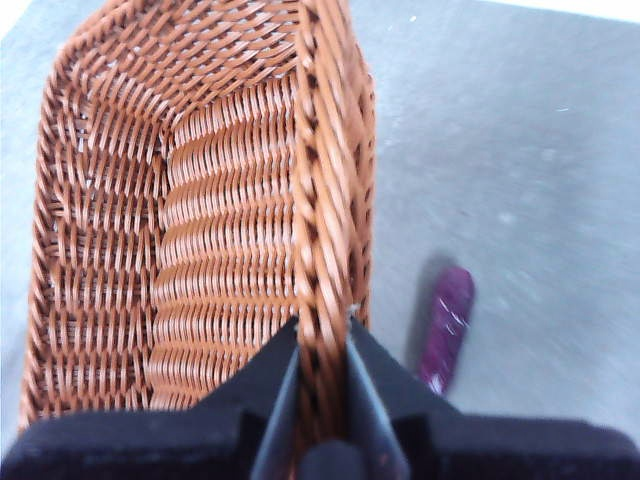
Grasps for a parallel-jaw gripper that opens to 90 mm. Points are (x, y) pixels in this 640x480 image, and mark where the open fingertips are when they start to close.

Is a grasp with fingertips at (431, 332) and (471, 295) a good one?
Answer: No

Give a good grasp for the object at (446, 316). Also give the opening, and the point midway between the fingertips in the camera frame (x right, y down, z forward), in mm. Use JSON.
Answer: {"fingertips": [[419, 319], [477, 336]], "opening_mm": 53, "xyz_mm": [110, 82, 413]}

